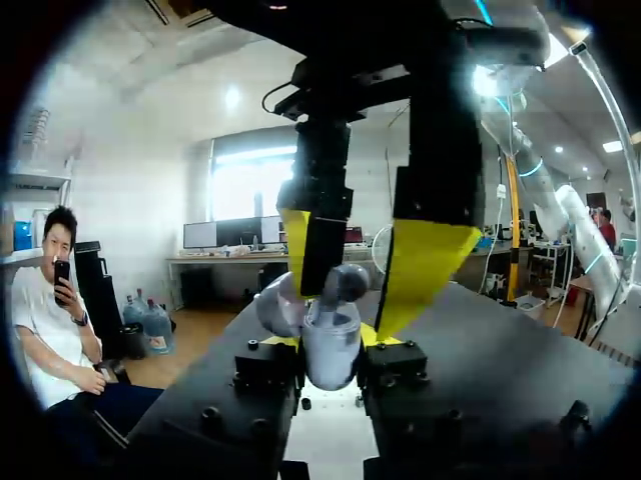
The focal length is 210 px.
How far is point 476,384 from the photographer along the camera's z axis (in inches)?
6.93

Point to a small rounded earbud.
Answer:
(347,282)

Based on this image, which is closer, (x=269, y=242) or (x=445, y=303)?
(x=445, y=303)

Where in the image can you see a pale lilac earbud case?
(331, 352)

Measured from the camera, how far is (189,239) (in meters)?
2.394

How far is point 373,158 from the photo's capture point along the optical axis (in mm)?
2788

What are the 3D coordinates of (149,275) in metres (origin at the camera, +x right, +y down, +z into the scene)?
(-2.105, 0.362, 1.771)

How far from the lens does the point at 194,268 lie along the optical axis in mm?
2538

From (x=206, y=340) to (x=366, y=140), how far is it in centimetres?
316.7

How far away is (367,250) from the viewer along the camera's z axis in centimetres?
229.8

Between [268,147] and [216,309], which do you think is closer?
[216,309]

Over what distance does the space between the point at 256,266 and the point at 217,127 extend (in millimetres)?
2096

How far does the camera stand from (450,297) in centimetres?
52.1

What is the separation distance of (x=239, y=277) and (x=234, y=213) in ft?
3.099

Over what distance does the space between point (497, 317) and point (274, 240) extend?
2390 mm

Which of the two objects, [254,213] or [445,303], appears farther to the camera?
[254,213]

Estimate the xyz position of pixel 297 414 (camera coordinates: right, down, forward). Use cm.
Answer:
(-3.5, 18.6, 17.3)

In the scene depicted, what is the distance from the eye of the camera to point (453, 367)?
8.95 inches

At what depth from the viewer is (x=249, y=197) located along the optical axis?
2879mm
